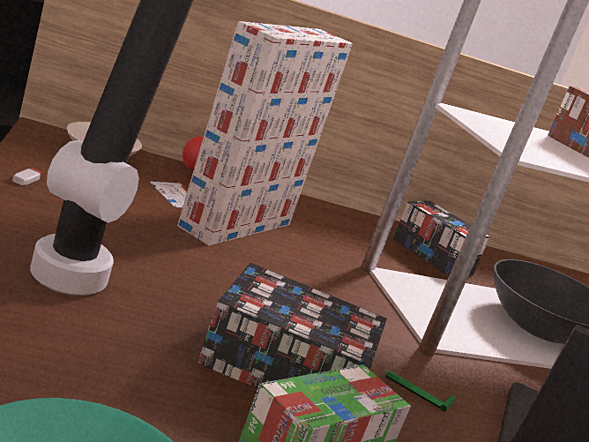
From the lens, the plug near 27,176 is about 1132 millimetres away.
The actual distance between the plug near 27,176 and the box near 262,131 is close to 318 millimetres.
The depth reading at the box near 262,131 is 1119 millimetres.
